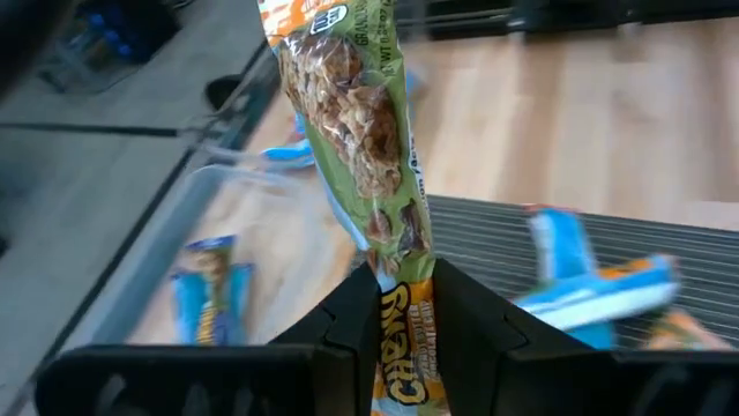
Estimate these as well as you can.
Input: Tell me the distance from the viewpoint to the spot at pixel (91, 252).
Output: 173.0 cm.
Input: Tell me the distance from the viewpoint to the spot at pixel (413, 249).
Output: 8.8 cm.
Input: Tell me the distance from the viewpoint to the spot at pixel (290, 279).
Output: 34.3 cm.
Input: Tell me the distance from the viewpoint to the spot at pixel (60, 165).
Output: 222.0 cm.
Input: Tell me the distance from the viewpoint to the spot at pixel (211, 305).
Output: 29.1 cm.
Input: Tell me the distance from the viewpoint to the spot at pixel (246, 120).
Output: 48.6 cm.
